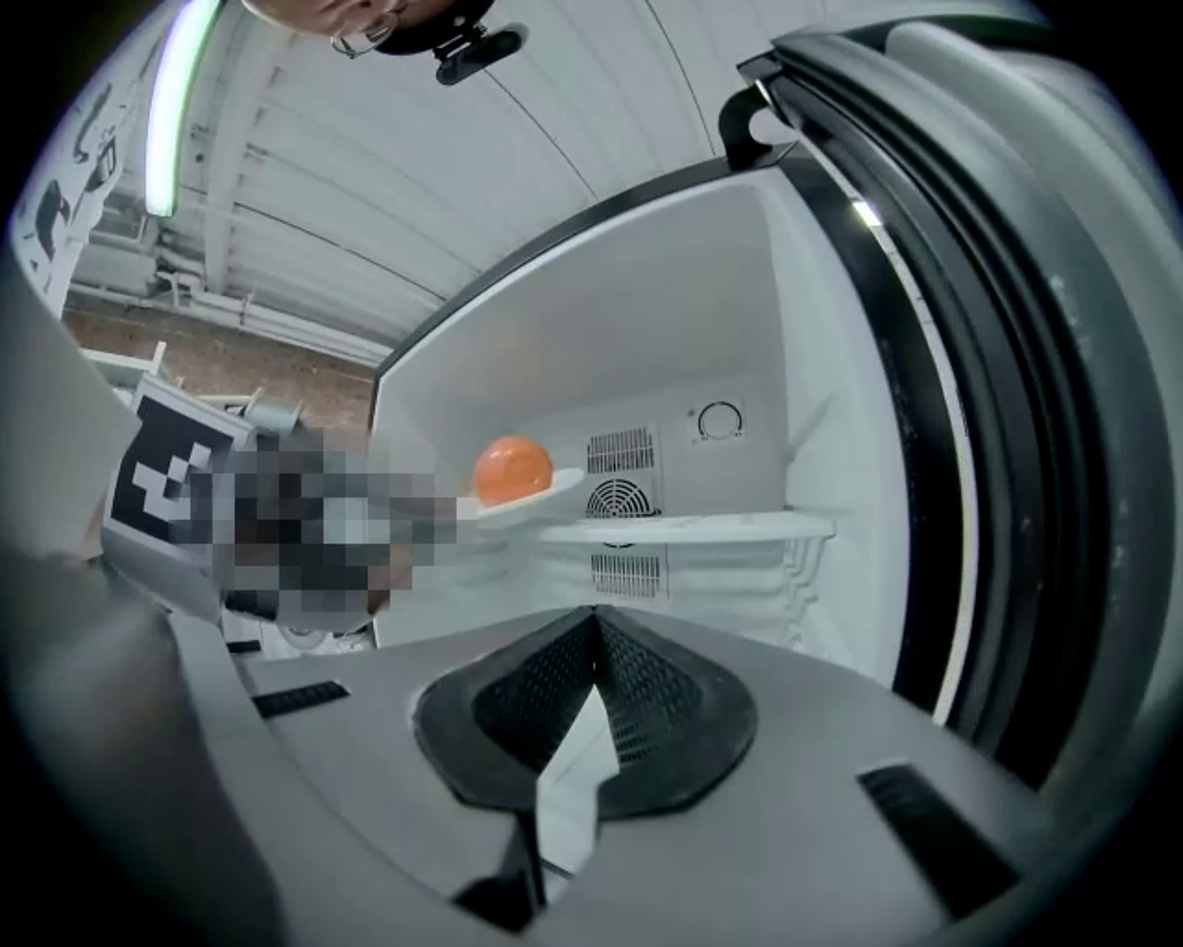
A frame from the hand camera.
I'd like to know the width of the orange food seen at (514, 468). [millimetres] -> Around 46 mm
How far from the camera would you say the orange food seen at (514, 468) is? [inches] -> Around 5.9 in
